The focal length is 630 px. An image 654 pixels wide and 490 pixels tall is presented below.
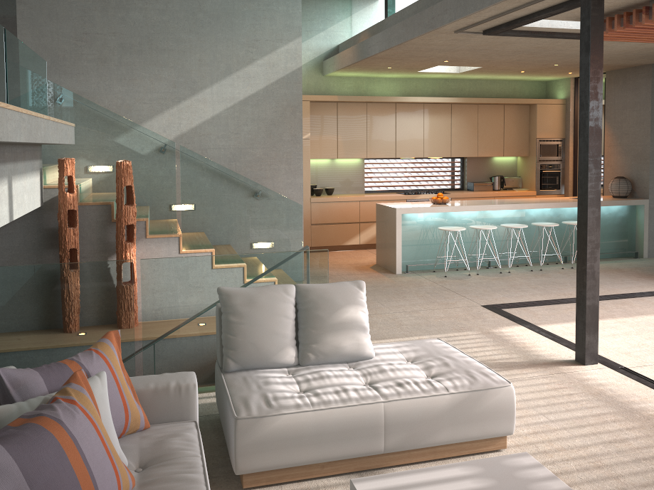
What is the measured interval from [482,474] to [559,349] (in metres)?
2.80

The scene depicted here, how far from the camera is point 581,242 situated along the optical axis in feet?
16.3

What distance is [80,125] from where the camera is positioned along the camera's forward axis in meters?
6.04

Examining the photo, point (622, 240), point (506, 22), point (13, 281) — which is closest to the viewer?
point (13, 281)

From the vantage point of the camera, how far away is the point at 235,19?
753 centimetres

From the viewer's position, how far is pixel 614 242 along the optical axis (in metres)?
9.67

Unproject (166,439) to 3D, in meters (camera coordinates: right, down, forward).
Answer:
(-0.73, 0.88, 2.96)

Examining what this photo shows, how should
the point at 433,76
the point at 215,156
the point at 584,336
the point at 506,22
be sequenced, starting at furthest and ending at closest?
the point at 433,76, the point at 215,156, the point at 506,22, the point at 584,336

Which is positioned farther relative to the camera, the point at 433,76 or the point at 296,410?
the point at 433,76

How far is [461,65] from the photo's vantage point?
30.6 ft

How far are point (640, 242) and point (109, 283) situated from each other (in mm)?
8283

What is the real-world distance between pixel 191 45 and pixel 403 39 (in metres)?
2.56

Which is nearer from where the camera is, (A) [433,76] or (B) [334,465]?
(B) [334,465]

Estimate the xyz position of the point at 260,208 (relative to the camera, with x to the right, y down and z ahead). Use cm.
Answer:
(-70, -39, 663)

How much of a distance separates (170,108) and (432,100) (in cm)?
486

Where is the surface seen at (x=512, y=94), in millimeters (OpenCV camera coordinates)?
(3498, -2833, 11603)

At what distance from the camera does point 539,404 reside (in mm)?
4346

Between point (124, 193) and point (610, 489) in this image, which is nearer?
point (610, 489)

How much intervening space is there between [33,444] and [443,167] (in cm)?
1023

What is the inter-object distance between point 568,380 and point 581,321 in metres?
0.54

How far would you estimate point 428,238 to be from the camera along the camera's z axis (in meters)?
8.84

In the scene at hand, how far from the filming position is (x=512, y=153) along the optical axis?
37.2 feet

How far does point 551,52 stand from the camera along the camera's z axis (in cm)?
800
